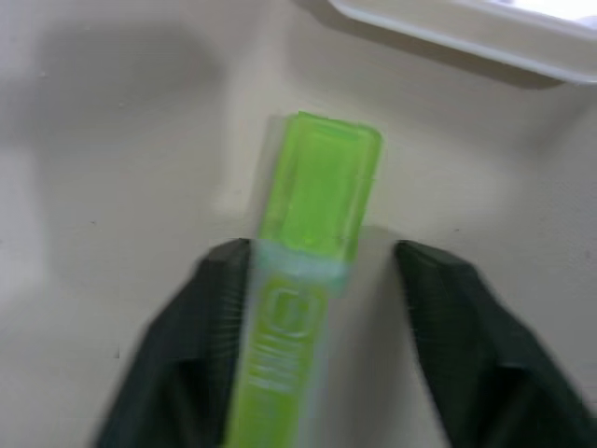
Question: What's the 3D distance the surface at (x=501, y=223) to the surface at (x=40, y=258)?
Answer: 5.3 inches.

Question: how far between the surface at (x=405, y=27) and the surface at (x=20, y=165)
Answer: 4.6 inches.

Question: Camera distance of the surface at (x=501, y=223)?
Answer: 3.8 inches.

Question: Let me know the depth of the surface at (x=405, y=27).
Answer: 3.5 inches.

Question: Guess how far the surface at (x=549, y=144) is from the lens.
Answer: 3.7 inches.

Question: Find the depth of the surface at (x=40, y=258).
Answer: 4.4 inches.

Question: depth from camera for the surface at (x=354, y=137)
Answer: 3.6 inches.

